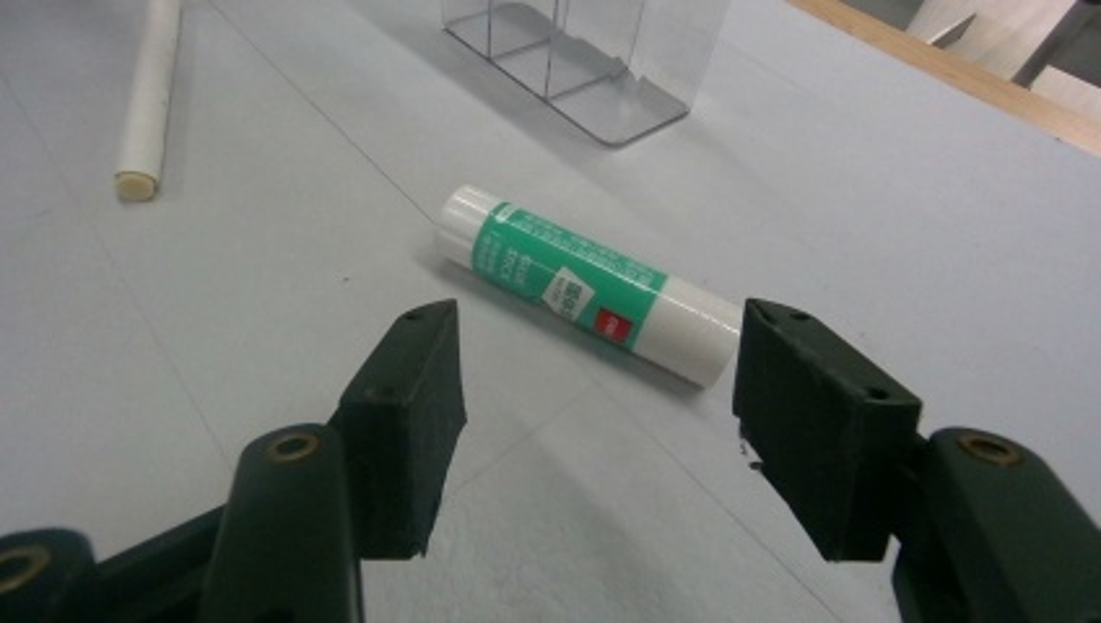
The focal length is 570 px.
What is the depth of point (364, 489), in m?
0.068
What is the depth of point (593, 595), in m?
0.134
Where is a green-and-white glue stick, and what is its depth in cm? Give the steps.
Pixel: (582, 281)
Opposite edges: (568, 322), (605, 248)
Size in pixels = sqrt((605 - 568)^2 + (322 - 248)^2) = 83 px
Real size ≈ 2.5 cm
Depth = focal length * real size / size in pixels = 570 * 2.5 / 83 = 17.2 cm
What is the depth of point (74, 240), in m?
0.179
